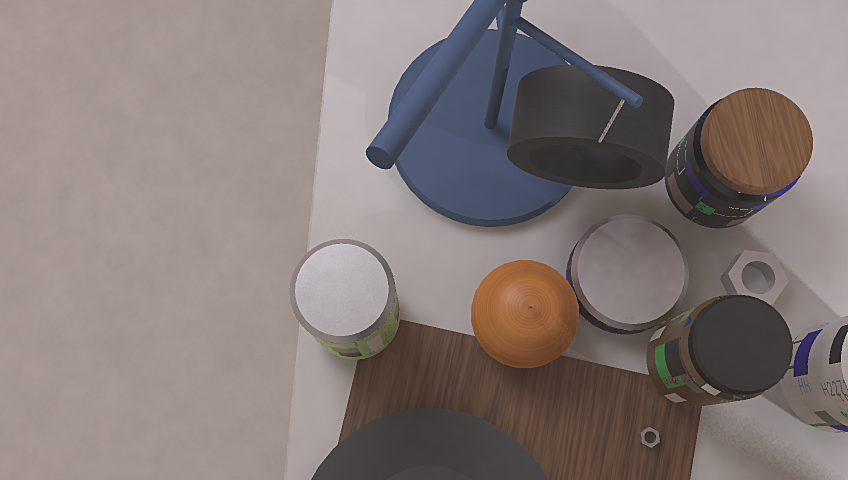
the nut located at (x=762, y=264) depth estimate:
71.1 centimeters
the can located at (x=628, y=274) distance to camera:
68.8 centimeters
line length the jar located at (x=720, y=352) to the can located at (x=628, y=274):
11.7 centimeters
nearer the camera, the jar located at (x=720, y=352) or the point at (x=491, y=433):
the jar located at (x=720, y=352)
